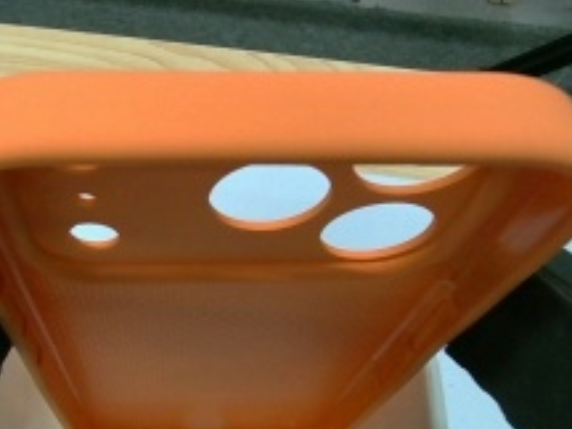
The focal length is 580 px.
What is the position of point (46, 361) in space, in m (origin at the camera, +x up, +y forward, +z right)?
(-0.026, 0.094, -0.041)

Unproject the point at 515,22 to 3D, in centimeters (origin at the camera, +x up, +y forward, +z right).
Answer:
(43.6, 141.7, 50.7)

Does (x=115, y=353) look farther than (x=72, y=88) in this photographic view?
Yes

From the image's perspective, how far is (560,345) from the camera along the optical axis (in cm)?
8.1

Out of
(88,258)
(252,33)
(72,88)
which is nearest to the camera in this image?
(72,88)

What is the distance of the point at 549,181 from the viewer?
0.07m

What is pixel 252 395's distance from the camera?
0.457ft

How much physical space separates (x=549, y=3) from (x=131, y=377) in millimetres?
1582

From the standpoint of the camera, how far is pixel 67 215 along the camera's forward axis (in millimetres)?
68

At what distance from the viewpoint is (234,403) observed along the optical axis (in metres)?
0.15

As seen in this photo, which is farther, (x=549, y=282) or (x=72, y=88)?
(x=549, y=282)

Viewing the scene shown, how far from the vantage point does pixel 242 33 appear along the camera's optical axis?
1.28 meters

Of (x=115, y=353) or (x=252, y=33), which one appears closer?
(x=115, y=353)

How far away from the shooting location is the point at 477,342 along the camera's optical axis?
9.6 centimetres

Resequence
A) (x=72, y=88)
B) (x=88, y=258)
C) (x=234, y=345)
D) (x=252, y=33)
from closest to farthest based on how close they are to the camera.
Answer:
(x=72, y=88)
(x=88, y=258)
(x=234, y=345)
(x=252, y=33)

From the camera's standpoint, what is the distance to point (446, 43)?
4.427ft

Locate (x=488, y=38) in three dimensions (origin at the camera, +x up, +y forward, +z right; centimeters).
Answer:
(39.1, 137.8, 43.8)

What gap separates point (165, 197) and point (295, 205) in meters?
0.20

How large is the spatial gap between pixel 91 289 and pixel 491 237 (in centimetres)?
5.4

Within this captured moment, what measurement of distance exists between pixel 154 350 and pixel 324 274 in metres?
0.04

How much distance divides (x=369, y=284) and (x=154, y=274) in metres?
0.03

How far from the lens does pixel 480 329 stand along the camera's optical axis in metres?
0.10
